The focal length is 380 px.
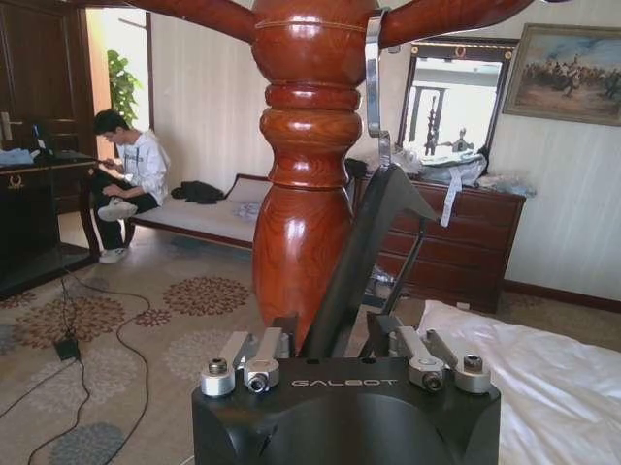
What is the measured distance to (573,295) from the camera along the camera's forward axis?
311.1cm

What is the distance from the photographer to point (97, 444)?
148.6 cm

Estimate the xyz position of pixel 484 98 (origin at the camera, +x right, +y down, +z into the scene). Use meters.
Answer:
(1.302, -1.054, 2.873)

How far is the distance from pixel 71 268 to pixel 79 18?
8.439ft

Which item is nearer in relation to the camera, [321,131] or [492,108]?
[321,131]

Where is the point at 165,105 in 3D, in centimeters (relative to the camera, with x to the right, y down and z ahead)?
(-142.5, -129.0, 370.3)

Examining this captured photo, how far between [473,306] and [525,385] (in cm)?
192.9

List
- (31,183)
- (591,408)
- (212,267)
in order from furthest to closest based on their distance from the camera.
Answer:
1. (212,267)
2. (31,183)
3. (591,408)

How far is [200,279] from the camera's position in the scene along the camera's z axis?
9.464 ft

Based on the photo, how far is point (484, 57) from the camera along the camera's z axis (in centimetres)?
279.5

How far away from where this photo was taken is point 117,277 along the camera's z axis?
9.133 feet

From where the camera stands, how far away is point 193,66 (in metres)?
3.506

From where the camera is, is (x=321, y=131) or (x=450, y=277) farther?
(x=450, y=277)

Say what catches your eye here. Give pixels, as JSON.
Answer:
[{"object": "black hanger", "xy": [359, 263]}]

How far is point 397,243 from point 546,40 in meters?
1.783

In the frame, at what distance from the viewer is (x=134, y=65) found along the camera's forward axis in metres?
3.768

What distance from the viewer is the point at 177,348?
2093 mm

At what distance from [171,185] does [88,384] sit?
2.514 meters
